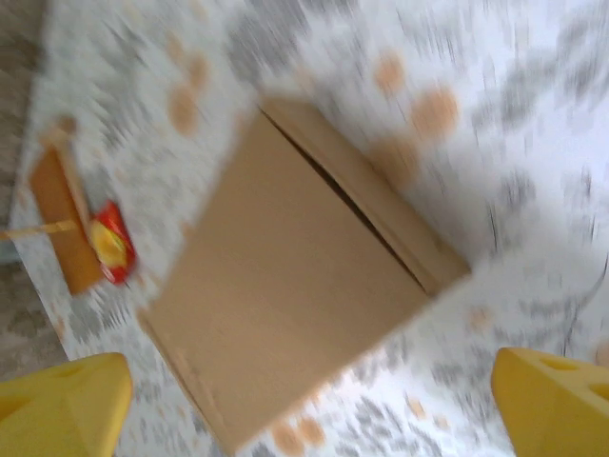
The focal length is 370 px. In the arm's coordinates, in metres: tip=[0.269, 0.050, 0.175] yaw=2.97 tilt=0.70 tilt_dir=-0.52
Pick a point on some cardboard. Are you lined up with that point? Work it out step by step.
Cardboard: pixel (305, 261)
Going straight down, the gripper lands at: (479, 238)
Gap right in the image ~ -0.089 m
Gap up in the image ~ -0.017 m
Image right, in the arm's axes = (cos(yaw), sin(yaw)) = (cos(2.97), sin(2.97)) = (-0.985, 0.171)
Image up, in the arm's axes = (-sin(yaw), cos(yaw)) = (-0.171, -0.985)
Move = gap right * image right + gap up * image up = -0.089 * (-0.985, 0.171) + (-0.017) * (-0.171, -0.985) = (0.091, 0.002) m
Target = tip + move = (0.269, 0.050) + (0.091, 0.002) = (0.360, 0.052) m
Length of the move = sqrt(0.091**2 + 0.002**2) = 0.091 m
Lined up (within 0.02 m)? 0.091 >= 0.02, so no
